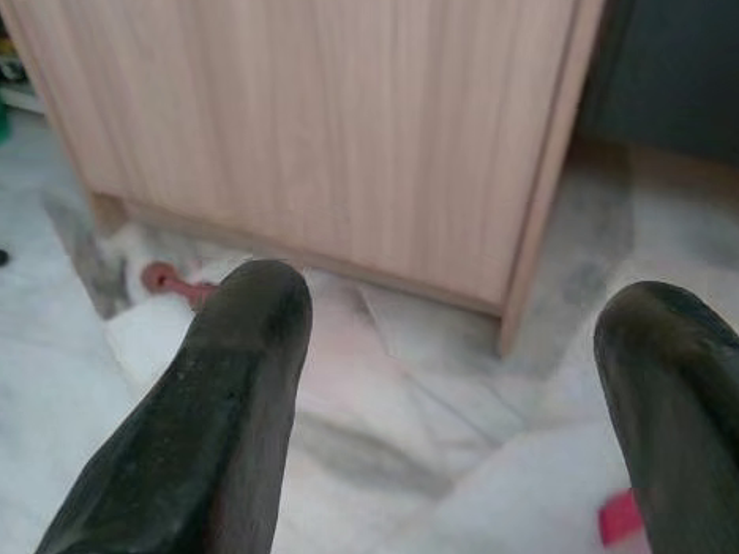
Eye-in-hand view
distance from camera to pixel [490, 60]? 51.2 centimeters
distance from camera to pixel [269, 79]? 61.0 centimeters
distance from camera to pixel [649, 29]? 60.1 centimeters
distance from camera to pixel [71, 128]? 77.2 centimeters
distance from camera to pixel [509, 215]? 61.6 centimeters
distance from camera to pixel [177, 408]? 6.5 centimeters
